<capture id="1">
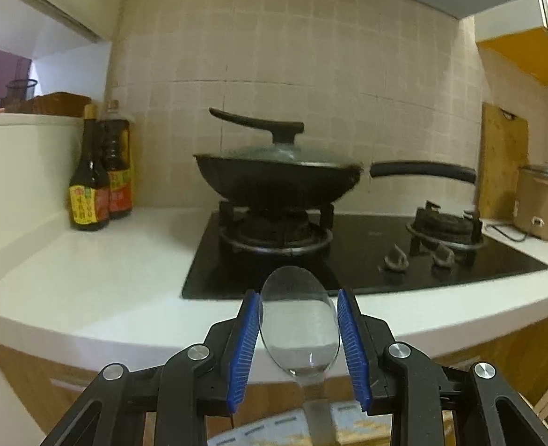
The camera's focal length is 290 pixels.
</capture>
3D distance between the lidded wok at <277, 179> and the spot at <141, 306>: 258 millimetres
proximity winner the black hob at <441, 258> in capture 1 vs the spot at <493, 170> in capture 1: The black hob at <441, 258> in capture 1
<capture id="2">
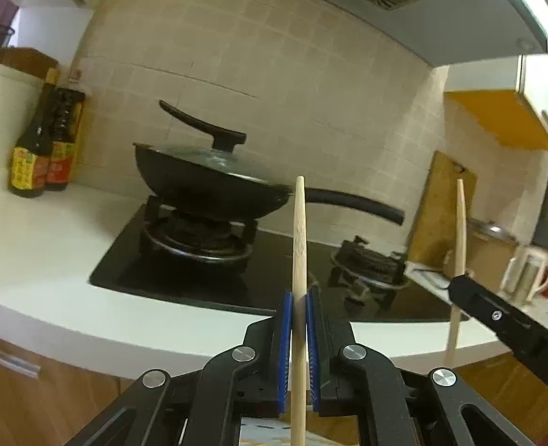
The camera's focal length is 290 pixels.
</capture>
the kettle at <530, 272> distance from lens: 740 millimetres
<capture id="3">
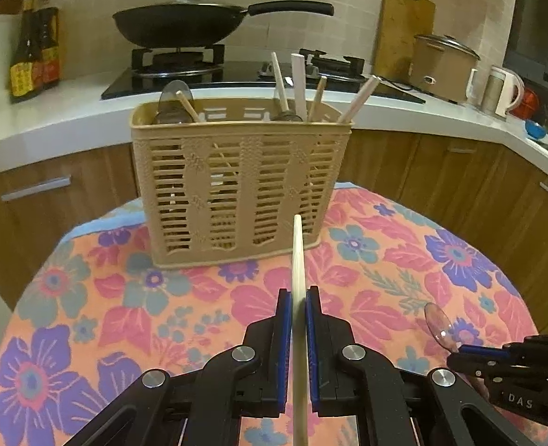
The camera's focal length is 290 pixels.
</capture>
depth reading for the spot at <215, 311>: 242 millimetres
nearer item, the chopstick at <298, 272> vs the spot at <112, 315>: The chopstick at <298, 272>
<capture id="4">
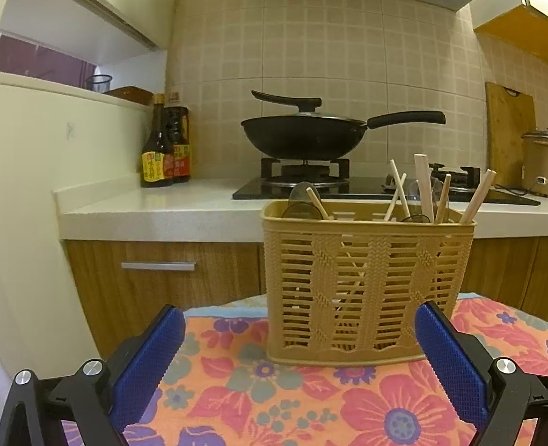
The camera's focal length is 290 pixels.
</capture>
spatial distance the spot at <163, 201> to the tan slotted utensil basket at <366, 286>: 427 millimetres
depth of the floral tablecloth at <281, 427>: 183 millimetres
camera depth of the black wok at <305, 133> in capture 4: 595 millimetres
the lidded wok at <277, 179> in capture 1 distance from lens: 421 millimetres
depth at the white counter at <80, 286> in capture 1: 330 millimetres
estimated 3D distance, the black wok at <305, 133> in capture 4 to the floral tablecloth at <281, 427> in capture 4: 544 millimetres
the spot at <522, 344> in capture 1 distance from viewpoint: 370 millimetres
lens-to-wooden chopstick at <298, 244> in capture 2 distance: 150 millimetres
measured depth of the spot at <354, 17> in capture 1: 708 millimetres
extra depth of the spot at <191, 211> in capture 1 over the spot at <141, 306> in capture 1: 440 millimetres
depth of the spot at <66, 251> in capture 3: 265 millimetres
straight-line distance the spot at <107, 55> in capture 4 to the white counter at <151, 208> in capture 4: 834 millimetres
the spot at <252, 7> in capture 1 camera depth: 676 millimetres
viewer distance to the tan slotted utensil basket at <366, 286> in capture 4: 226 millimetres
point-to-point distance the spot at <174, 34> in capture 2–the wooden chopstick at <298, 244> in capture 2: 807 millimetres
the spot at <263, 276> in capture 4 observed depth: 466 millimetres
